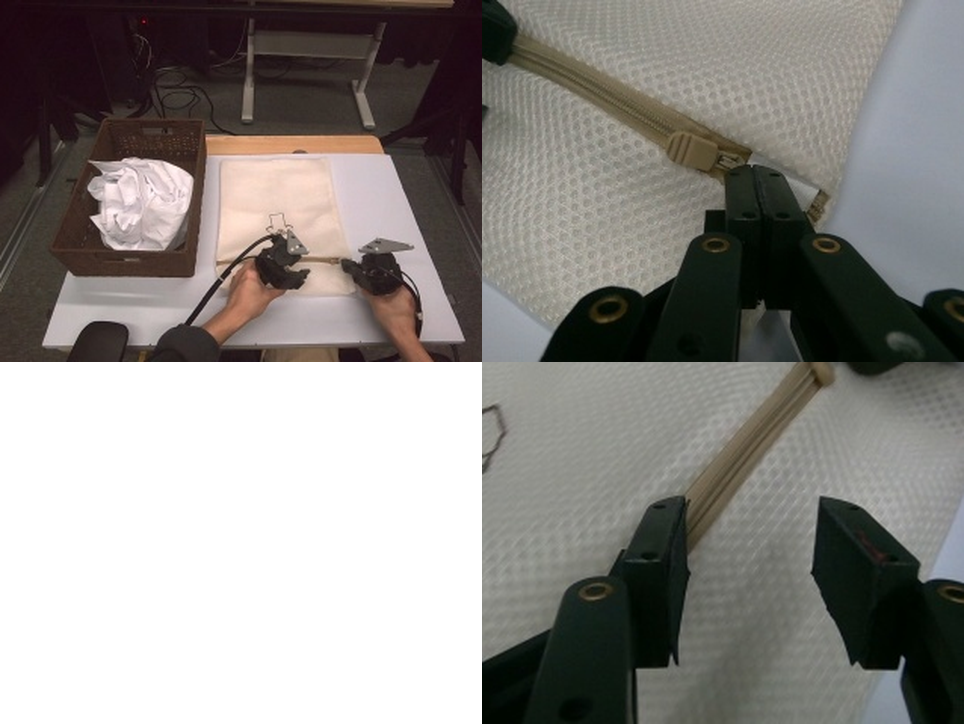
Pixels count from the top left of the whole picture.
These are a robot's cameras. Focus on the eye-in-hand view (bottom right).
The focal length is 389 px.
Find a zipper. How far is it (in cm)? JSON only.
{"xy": [756, 444], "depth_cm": 13.6}
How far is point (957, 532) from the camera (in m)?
0.149
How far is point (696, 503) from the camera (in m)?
0.111
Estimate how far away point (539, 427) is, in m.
0.150
